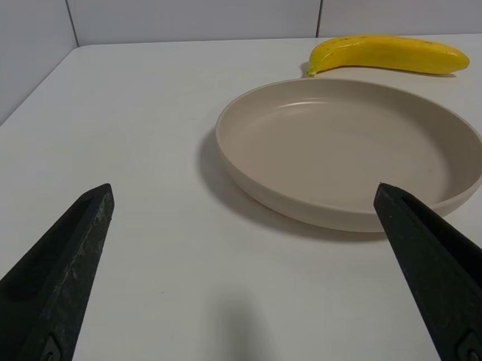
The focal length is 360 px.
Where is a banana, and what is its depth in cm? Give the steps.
Pixel: (387, 54)
Edges: (310, 55), (466, 55)
Size in pixels = 466 - 310 = 156 px
Physical size ≈ 18.4 cm
Depth = focal length · physical size / size in pixels = 360 · 18.4 / 156 = 42.5 cm
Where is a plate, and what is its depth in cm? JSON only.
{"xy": [470, 183], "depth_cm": 24.4}
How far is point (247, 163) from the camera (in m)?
0.315
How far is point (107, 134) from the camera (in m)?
0.375
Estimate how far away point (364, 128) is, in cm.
34.6
